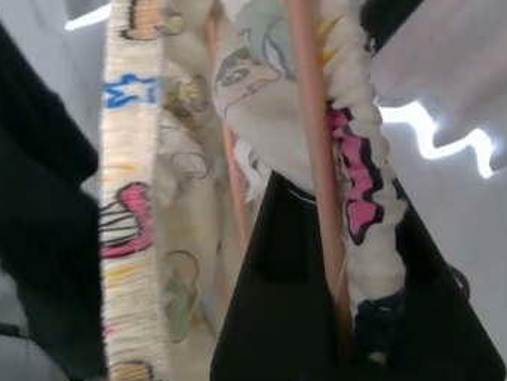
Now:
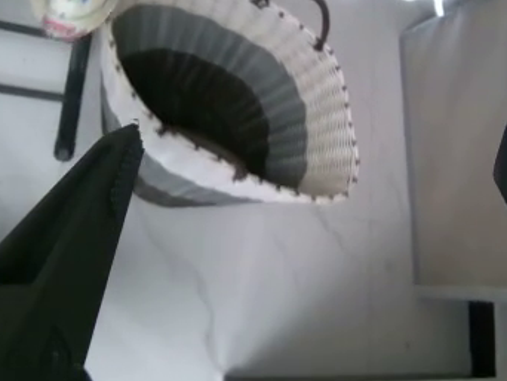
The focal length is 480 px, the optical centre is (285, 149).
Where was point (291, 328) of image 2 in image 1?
out of view
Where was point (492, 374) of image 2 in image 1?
out of view
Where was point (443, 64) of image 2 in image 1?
out of view
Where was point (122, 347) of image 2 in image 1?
out of view
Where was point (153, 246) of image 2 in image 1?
out of view
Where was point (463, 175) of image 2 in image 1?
out of view
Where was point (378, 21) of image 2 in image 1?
out of view
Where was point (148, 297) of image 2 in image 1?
out of view
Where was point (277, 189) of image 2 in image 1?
out of view
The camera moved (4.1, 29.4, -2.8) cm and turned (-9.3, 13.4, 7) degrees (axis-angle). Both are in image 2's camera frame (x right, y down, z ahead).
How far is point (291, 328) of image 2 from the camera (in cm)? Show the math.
In image 1: out of view, so can't triangulate
Depth ≈ 119.2 cm
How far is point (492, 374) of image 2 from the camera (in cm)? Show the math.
In image 1: out of view, so can't triangulate
Depth ≈ 134.9 cm
